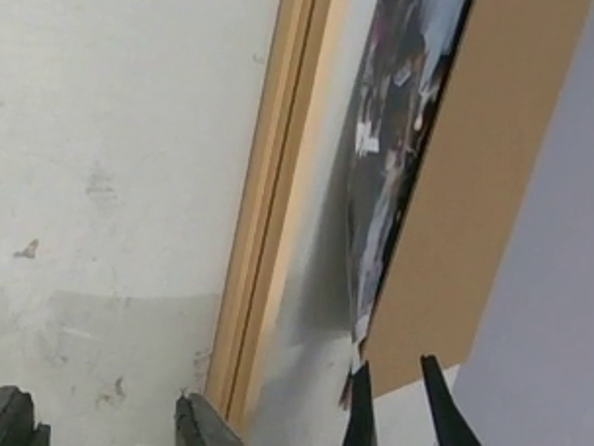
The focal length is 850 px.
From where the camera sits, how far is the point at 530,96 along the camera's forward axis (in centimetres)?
76.5

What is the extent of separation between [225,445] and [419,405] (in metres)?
0.697

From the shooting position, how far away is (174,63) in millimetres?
316

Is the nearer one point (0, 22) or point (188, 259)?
point (0, 22)

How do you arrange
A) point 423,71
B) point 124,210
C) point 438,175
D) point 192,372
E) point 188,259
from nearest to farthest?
point 124,210, point 188,259, point 192,372, point 423,71, point 438,175

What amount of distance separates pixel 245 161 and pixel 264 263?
49 millimetres

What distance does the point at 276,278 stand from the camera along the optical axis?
1.316ft

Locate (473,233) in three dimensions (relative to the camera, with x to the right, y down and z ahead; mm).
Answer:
(142, 11, 745)

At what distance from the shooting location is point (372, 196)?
527 mm

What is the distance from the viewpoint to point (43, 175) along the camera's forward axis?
0.268 m

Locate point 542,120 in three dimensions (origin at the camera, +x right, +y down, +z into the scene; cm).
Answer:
(21.3, -8.9, 82.4)

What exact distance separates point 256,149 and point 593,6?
0.594 m

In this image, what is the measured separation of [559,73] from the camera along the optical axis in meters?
0.823

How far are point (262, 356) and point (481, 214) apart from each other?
381 mm

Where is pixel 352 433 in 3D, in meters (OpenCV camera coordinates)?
(0.029, 0.112, 0.454)

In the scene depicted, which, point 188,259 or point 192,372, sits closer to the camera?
point 188,259

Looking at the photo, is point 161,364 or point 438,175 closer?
point 161,364

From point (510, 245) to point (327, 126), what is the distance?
510mm

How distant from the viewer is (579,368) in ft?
2.918

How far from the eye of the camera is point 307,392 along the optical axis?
0.537 metres

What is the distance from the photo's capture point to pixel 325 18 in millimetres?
369

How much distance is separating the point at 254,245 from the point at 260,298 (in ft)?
0.084

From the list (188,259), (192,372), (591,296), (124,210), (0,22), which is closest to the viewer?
(0,22)
